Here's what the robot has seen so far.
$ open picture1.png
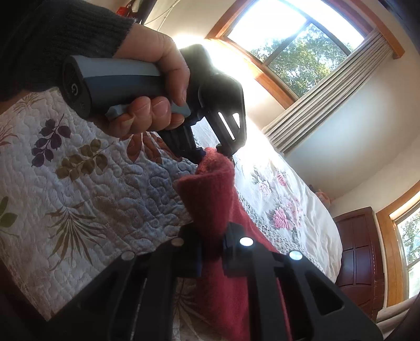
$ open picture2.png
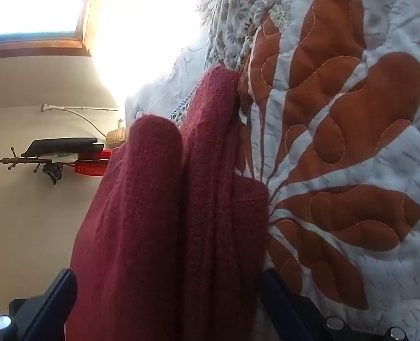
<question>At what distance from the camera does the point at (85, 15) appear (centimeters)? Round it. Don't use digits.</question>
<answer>One hundred fifty-five centimetres.</answer>
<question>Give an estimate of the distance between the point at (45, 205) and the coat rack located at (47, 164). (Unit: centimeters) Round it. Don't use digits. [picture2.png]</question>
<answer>Forty-eight centimetres.</answer>
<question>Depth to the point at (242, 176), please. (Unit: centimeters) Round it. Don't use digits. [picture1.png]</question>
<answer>Seventy-five centimetres.</answer>
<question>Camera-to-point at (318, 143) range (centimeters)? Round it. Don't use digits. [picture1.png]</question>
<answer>One hundred forty-seven centimetres.</answer>
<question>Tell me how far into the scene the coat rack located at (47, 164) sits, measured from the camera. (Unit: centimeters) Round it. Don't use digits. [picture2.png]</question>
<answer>Two hundred ten centimetres.</answer>
